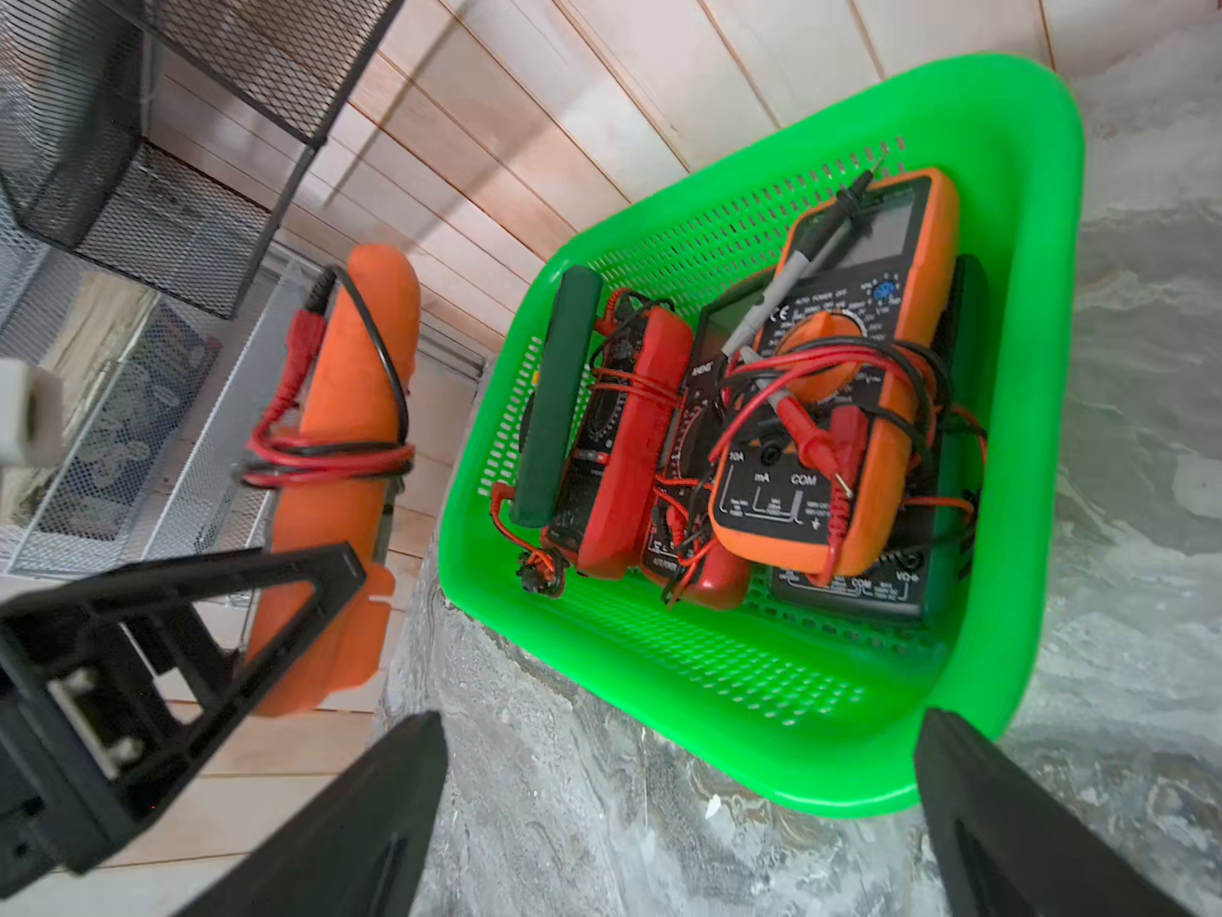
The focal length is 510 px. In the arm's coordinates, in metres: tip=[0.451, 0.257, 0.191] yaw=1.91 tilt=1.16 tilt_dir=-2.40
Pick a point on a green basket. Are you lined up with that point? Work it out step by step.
Green basket: at (787, 692)
Going straight down, the gripper lands at: (869, 760)
Gap right in the picture ~ -0.042 m
Gap up in the picture ~ 0.022 m
Picture right, in the arm's axes = (cos(yaw), sin(yaw)) = (cos(1.91), sin(1.91)) = (-0.333, 0.943)
Picture up, in the arm's axes = (-sin(yaw), cos(yaw)) = (-0.943, -0.333)
Move = gap right * picture right + gap up * picture up = -0.042 * (-0.333, 0.943) + 0.022 * (-0.943, -0.333) = (-0.007, -0.047) m
Goal = tip + move = (0.451, 0.257) + (-0.007, -0.047) = (0.444, 0.210) m
Length of the move = sqrt((-0.007)**2 + (-0.047)**2) = 0.048 m
Lined up (within 0.02 m)? 0.048 >= 0.02, so no
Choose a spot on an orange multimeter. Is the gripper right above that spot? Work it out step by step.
Orange multimeter: at (874, 288)
Going straight down, the gripper lands at: (869, 760)
Gap right in the picture ~ 0.029 m
Gap up in the picture ~ 0.161 m
Picture right, in the arm's axes = (cos(yaw), sin(yaw)) = (cos(1.91), sin(1.91)) = (-0.333, 0.943)
Picture up, in the arm's axes = (-sin(yaw), cos(yaw)) = (-0.943, -0.333)
Move = gap right * picture right + gap up * picture up = 0.029 * (-0.333, 0.943) + 0.161 * (-0.943, -0.333) = (-0.161, -0.026) m
Goal = tip + move = (0.451, 0.257) + (-0.161, -0.026) = (0.290, 0.231) m
Length of the move = sqrt((-0.161)**2 + (-0.026)**2) = 0.163 m
Lined up (within 0.02 m)? 0.163 >= 0.02, so no
